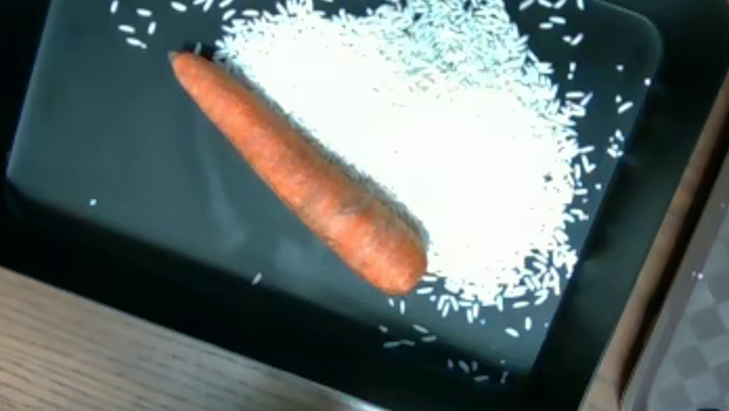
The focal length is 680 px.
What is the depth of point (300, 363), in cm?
28.1
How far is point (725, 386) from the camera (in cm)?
28.3
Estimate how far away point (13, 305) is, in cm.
31.3
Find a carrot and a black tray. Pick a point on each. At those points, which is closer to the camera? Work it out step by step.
Carrot: pixel (342, 210), depth ≈ 26.8 cm
Black tray: pixel (76, 200), depth ≈ 30.3 cm
Comparison: 26.8 < 30.3
Closer: carrot
